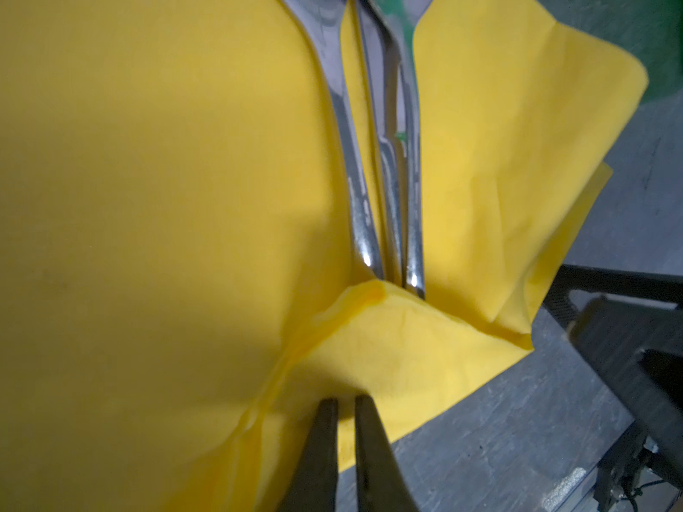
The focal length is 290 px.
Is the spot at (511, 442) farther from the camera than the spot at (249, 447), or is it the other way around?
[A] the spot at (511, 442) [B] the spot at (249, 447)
A
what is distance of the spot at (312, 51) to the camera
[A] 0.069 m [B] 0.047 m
A
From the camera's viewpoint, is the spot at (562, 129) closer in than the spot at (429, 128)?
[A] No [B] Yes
A
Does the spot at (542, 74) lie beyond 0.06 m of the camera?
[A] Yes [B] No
A
